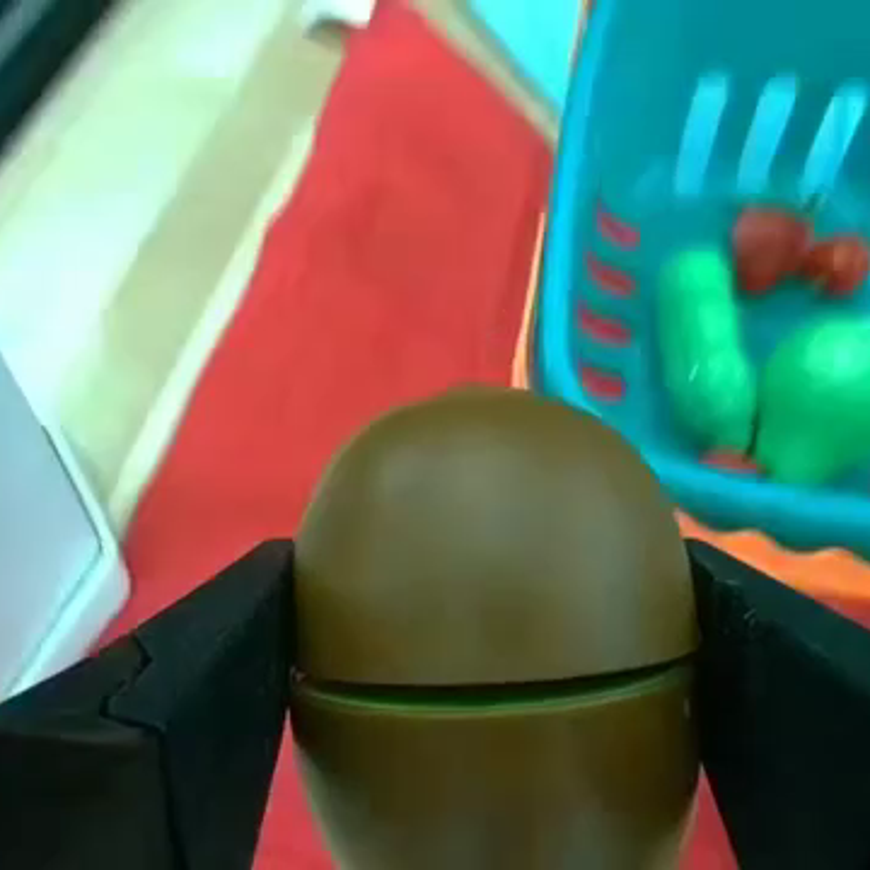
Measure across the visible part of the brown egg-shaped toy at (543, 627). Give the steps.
Physical span ≈ 4.6 cm
Endpoints: (298, 627), (697, 627)
Apparent span = 697 - 298 = 399 px
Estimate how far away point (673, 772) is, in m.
0.085
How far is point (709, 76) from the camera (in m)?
0.312
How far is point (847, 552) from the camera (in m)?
0.181
